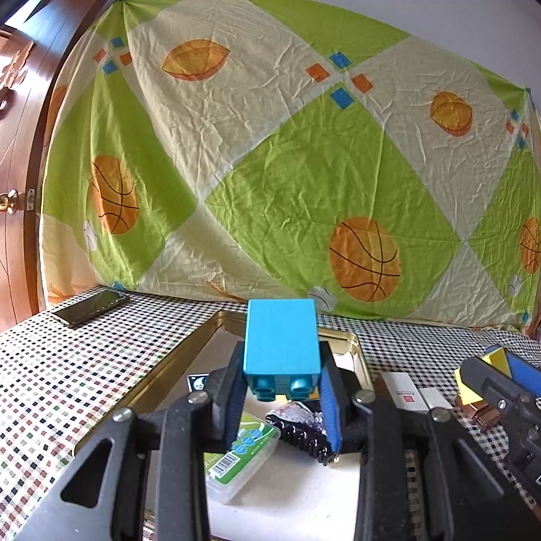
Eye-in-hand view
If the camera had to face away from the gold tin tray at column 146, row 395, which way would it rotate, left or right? Right
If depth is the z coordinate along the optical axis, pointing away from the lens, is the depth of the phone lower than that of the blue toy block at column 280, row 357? No
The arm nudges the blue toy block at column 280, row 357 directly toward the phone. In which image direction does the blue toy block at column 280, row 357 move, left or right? Left
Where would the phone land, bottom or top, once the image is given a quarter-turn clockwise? Top
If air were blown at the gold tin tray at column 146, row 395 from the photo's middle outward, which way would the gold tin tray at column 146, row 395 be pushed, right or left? Left
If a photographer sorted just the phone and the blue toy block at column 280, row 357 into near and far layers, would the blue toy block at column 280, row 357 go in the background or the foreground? The foreground
